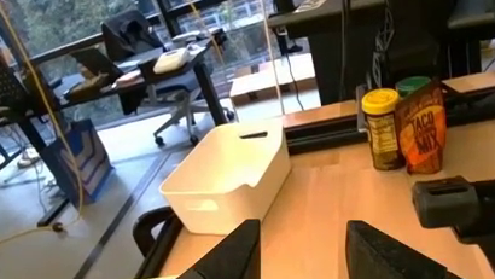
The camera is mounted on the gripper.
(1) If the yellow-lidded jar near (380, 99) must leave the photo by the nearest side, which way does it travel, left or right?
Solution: Right
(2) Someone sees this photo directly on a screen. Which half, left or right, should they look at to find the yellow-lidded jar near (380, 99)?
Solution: Right
